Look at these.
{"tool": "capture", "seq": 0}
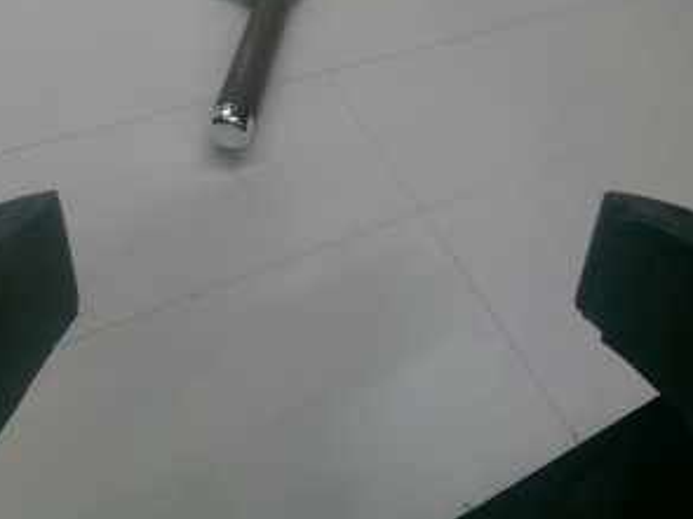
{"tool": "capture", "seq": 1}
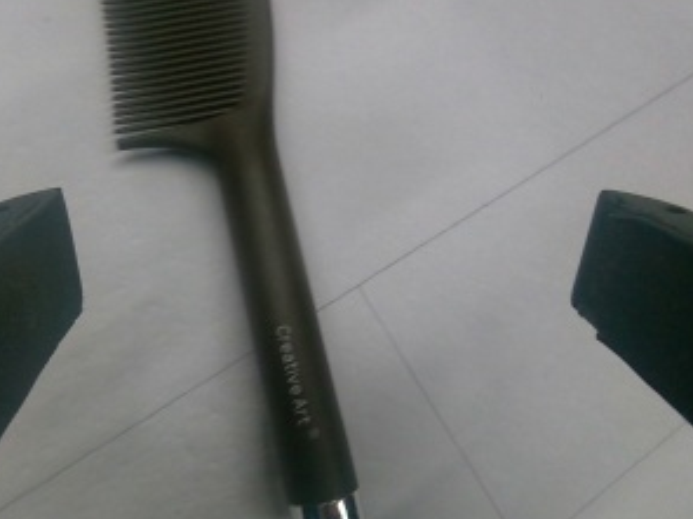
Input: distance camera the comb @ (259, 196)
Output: Close to 13.9 cm.
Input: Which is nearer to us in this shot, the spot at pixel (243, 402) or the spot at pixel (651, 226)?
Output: The closer one is the spot at pixel (651, 226).
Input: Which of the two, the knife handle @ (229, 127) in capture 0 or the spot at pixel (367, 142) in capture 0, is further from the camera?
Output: Farther: the spot at pixel (367, 142) in capture 0
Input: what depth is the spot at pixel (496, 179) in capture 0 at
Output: 24.7 cm from the camera.
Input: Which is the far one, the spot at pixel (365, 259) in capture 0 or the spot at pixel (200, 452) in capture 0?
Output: Farther: the spot at pixel (365, 259) in capture 0
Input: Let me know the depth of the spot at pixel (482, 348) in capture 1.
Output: It's roughly 16.2 cm from the lens.
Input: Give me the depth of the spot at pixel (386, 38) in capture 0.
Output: 28.2 cm.
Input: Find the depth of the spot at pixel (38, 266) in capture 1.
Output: Roughly 7.3 cm from the viewpoint.
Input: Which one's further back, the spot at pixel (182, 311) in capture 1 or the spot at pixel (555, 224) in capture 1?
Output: That would be the spot at pixel (555, 224) in capture 1.
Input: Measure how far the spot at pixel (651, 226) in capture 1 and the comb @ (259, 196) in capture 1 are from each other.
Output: Roughly 9.1 cm in a straight line.
